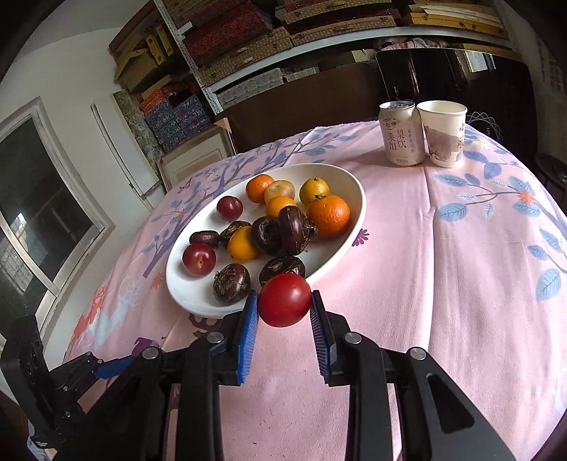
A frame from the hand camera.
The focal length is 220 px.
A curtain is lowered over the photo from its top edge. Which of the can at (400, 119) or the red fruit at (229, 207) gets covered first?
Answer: the can
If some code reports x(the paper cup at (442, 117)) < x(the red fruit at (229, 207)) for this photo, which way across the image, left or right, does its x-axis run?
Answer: left
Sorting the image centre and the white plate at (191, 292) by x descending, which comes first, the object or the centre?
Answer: the centre
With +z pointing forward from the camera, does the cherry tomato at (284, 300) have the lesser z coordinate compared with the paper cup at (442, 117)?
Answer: yes
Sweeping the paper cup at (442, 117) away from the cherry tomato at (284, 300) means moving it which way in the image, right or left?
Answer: right
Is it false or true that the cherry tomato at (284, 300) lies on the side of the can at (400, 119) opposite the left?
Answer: false
